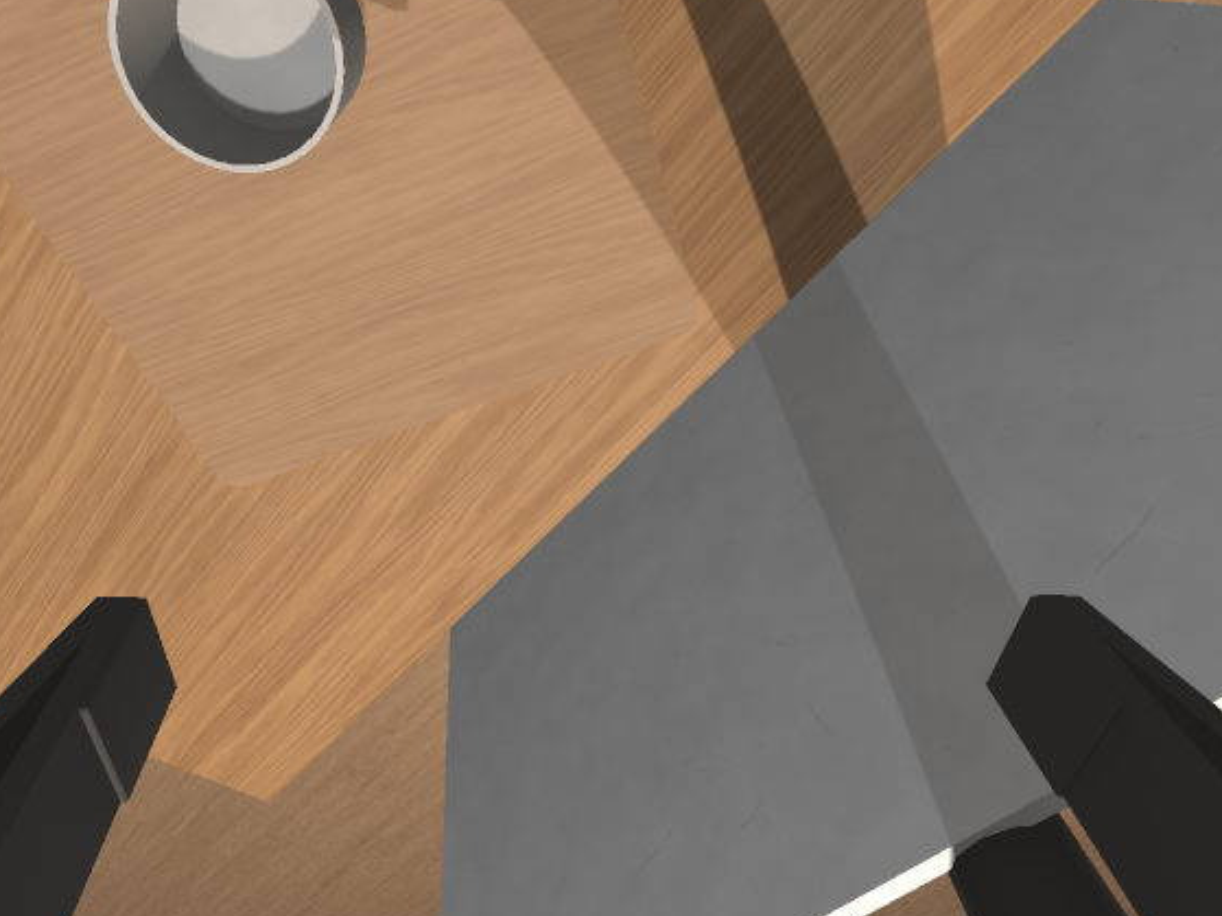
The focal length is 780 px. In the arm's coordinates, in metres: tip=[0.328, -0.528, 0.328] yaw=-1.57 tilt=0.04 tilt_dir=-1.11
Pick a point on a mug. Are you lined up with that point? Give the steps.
Mug: at (239, 29)
Going straight down, the gripper lands at: (499, 104)
Gap right in the picture: about -0.124 m
Gap up in the picture: about 0.033 m
Picture right, in the arm's axes = (cos(yaw), sin(yaw)) = (cos(-1.57), sin(-1.57)) = (0.001, -1.000)
Picture up, in the arm's axes = (-sin(yaw), cos(yaw)) = (1.000, 0.001)
Move = gap right * picture right + gap up * picture up = -0.124 * (0.001, -1.000) + 0.033 * (1.000, 0.001) = (0.033, 0.124) m
Goal = tip + move = (0.328, -0.528) + (0.033, 0.124) = (0.361, -0.404) m
Distance to move = sqrt(0.033^2 + 0.124^2) = 0.128 m
Lined up (within 0.02 m)? 0.128 >= 0.02, so no
